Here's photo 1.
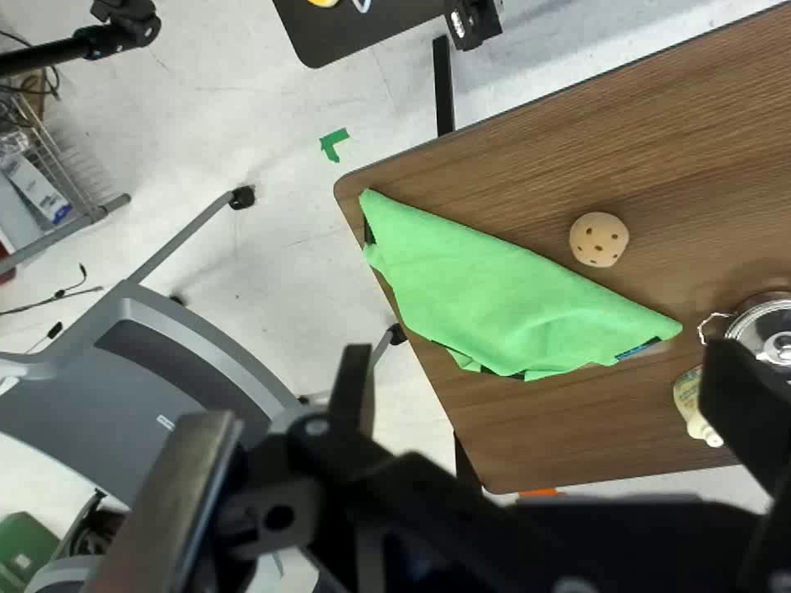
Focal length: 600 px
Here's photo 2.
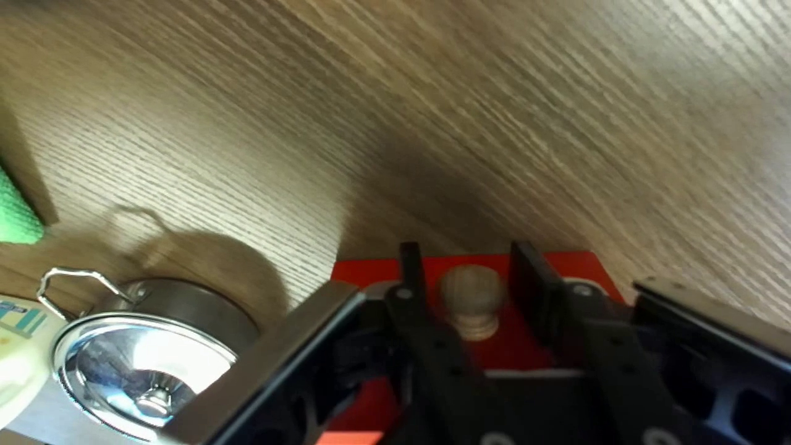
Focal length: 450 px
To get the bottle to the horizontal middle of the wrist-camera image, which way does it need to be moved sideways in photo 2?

right

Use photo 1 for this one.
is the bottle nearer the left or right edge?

right

